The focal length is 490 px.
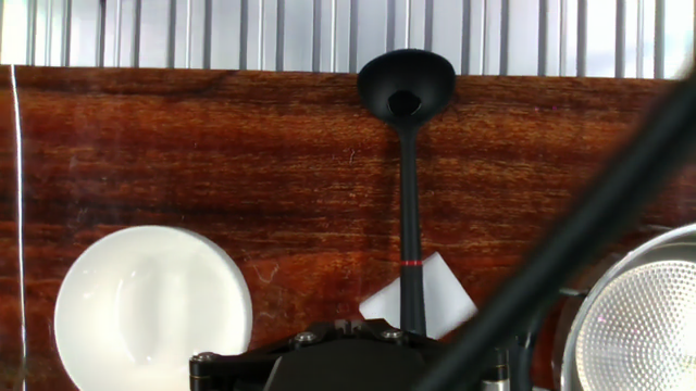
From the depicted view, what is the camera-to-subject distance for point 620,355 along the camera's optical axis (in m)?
0.506

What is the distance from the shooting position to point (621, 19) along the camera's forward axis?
51.9cm

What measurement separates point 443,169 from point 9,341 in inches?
20.52

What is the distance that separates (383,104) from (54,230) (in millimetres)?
389

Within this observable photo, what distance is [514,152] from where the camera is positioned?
0.524m

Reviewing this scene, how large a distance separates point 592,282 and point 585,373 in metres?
0.124

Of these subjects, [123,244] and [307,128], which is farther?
[307,128]

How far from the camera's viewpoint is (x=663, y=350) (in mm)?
504

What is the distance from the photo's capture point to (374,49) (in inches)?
20.99

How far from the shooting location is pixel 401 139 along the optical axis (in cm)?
51.2

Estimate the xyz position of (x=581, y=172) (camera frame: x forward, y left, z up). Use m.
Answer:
(0.521, -0.242, 0.032)

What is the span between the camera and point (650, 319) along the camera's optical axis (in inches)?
19.86

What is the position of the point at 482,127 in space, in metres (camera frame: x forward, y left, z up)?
(0.526, -0.139, 0.080)

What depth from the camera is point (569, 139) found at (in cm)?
52.2

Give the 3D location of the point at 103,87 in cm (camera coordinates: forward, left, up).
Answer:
(54.8, 27.6, 12.8)

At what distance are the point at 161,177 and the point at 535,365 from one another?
45.2cm

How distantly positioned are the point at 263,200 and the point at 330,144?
0.095m

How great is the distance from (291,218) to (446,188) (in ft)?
0.560

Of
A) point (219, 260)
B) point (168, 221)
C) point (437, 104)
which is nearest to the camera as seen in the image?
point (219, 260)

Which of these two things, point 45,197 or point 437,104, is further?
point 45,197

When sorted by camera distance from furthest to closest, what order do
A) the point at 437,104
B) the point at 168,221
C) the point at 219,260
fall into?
1. the point at 168,221
2. the point at 437,104
3. the point at 219,260

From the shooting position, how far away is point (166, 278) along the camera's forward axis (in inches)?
20.93

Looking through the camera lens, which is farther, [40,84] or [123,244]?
[40,84]
